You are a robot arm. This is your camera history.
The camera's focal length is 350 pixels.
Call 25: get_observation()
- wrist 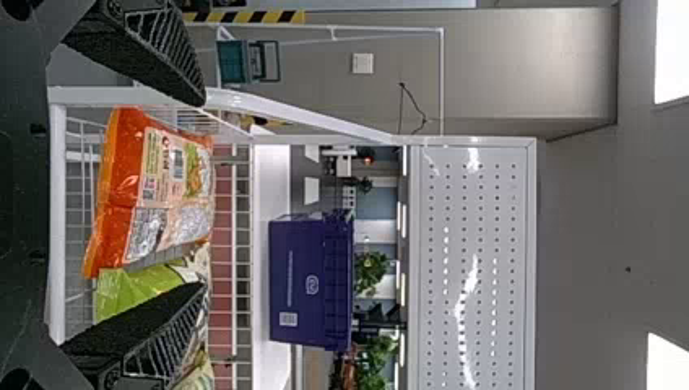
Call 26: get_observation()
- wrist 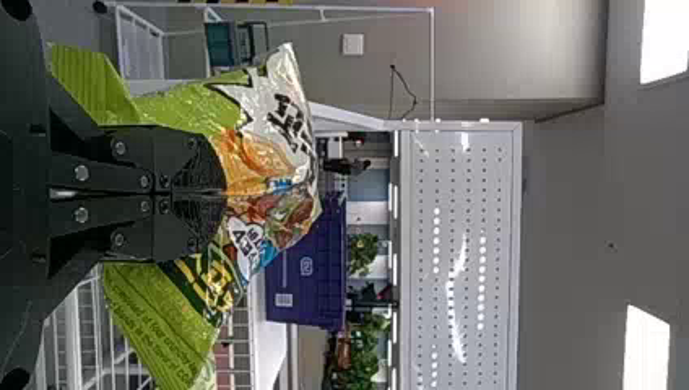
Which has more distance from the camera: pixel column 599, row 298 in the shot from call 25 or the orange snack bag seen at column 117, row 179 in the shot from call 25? pixel column 599, row 298 in the shot from call 25
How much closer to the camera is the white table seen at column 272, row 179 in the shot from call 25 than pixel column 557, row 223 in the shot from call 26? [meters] 1.11 meters
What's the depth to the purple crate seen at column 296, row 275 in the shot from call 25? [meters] 1.42 meters
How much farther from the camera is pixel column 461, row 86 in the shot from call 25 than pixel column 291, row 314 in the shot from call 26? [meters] 0.69 meters
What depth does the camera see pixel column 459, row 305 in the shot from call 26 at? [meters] 0.58 meters
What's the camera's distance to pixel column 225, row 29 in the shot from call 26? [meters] 1.69 meters
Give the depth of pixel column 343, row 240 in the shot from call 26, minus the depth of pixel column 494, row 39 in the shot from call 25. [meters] -0.68 meters
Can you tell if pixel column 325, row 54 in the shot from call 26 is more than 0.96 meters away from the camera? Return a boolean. true
